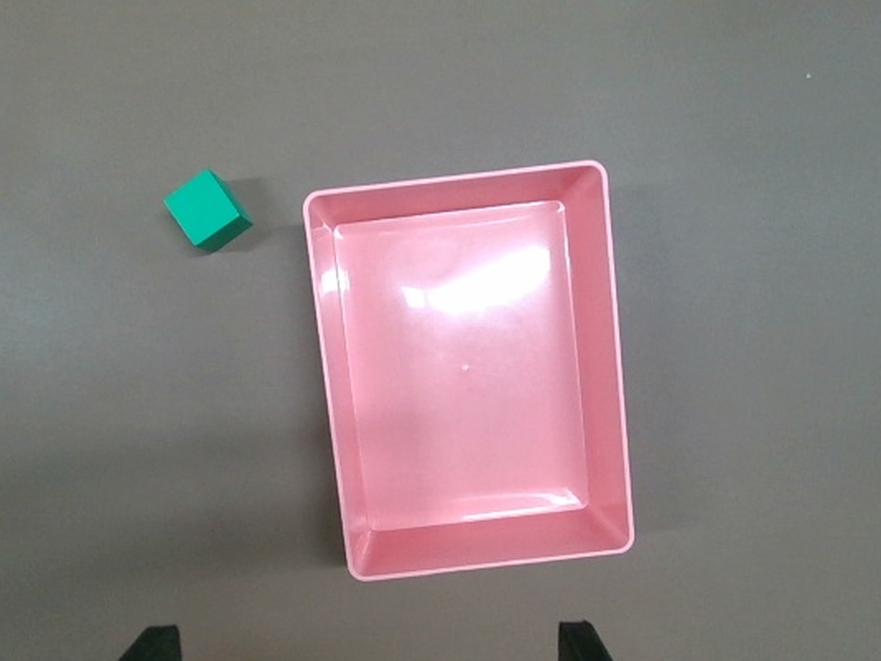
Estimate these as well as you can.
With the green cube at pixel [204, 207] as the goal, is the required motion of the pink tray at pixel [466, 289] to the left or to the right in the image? Left
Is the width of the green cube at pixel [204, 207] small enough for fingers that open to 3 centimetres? No
